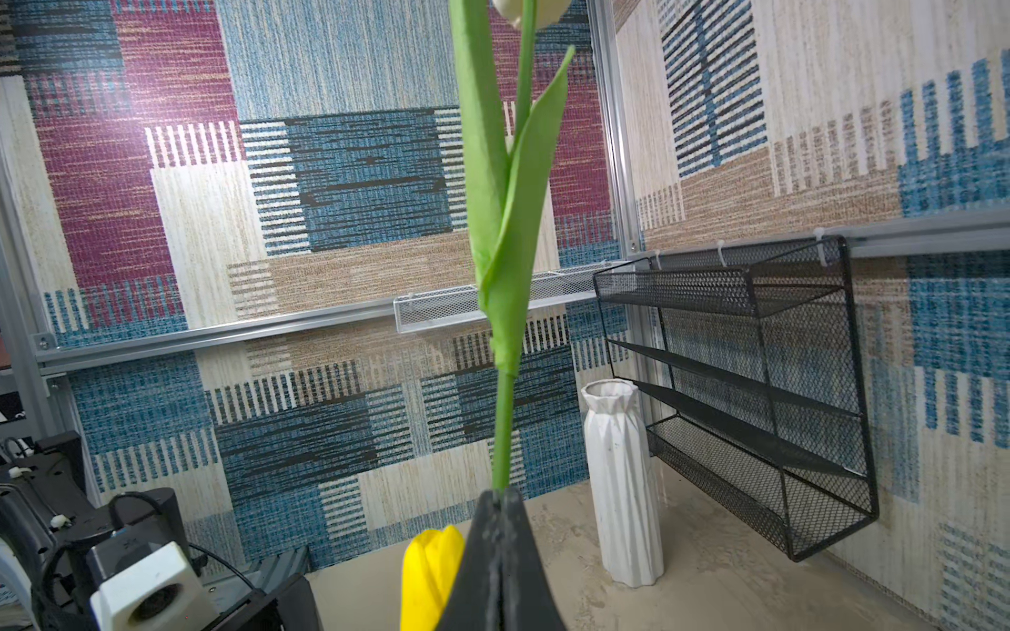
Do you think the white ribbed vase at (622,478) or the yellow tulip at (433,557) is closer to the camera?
Pretty sure it's the yellow tulip.
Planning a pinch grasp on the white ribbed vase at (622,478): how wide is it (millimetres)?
Around 82 millimetres across.
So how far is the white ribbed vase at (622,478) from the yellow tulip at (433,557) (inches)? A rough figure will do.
Estimated: 15 inches.
